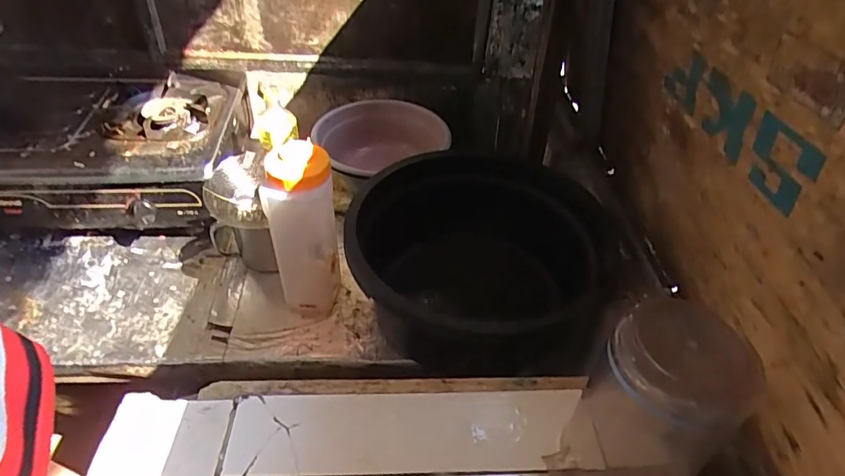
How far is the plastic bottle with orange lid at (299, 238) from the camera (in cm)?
83.2
